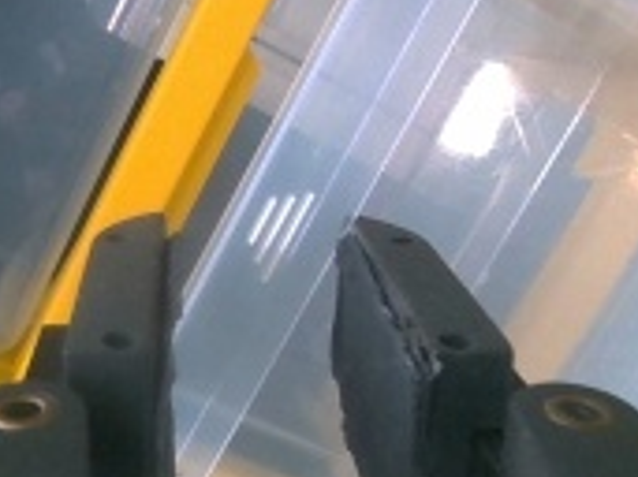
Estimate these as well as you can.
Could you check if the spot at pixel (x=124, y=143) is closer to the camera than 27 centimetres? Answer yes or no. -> yes
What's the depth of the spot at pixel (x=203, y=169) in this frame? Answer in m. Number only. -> 0.155
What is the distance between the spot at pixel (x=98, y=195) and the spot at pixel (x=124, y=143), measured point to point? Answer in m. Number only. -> 0.013
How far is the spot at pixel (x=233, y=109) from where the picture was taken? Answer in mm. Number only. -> 154
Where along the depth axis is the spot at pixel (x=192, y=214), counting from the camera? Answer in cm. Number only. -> 16.6
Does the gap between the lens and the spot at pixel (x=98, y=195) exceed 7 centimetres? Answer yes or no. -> yes
